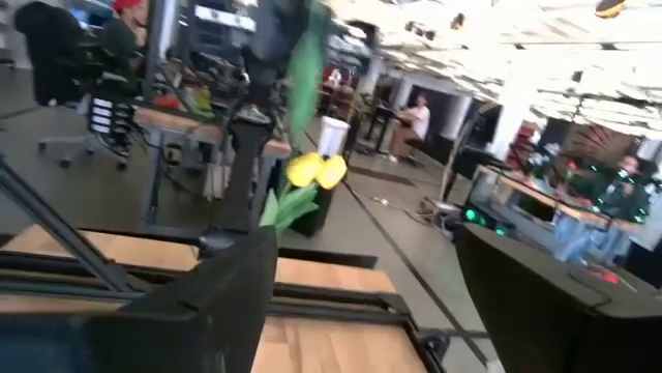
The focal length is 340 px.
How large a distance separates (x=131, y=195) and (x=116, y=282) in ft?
7.483

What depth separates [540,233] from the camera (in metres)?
3.011

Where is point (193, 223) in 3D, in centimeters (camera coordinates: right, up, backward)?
(-93.4, -26.2, -229.4)

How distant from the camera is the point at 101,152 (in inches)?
119.85

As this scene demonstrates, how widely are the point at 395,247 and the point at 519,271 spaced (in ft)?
9.955

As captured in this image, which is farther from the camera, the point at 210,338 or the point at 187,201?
the point at 187,201

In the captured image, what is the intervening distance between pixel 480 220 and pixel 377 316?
306.8cm

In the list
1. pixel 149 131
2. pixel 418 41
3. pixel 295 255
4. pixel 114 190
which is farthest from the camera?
pixel 418 41

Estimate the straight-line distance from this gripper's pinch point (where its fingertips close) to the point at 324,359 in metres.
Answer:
0.497

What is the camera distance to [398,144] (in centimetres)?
510.1

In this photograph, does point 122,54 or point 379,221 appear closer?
point 122,54

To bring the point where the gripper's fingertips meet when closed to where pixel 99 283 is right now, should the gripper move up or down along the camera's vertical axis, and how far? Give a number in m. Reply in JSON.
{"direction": "down", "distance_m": 0.138}

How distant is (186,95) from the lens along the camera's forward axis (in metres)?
2.027

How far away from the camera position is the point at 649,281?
3431mm

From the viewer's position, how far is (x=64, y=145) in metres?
2.951

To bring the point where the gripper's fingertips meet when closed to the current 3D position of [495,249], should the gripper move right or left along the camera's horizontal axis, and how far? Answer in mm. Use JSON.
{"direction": "right", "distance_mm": 32}

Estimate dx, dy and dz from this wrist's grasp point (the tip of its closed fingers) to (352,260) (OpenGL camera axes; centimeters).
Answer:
(4.7, -17.7, -75.8)

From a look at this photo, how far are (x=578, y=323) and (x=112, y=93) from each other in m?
2.128

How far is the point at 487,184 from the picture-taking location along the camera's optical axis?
3.463m

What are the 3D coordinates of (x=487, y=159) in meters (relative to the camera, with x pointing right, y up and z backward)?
(1.714, 0.282, -3.619)

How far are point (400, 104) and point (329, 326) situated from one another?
4776 millimetres

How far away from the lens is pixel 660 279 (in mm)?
3396

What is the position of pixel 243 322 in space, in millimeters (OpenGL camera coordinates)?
(-20, -32, -78)

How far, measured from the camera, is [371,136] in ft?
16.986

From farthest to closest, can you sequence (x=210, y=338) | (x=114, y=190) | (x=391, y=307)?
1. (x=114, y=190)
2. (x=391, y=307)
3. (x=210, y=338)

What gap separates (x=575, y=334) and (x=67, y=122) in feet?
14.584

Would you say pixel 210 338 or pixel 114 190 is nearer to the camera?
pixel 210 338
